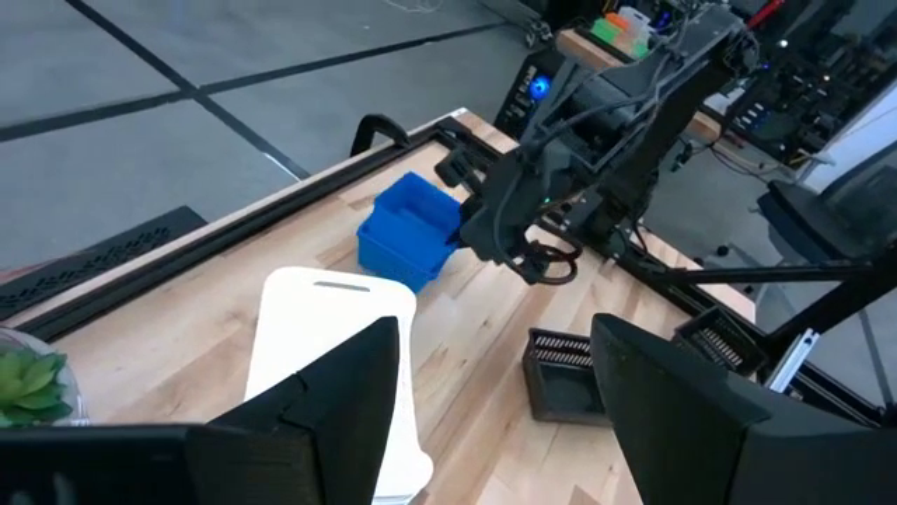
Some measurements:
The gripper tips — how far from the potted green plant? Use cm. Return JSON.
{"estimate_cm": 31.2}

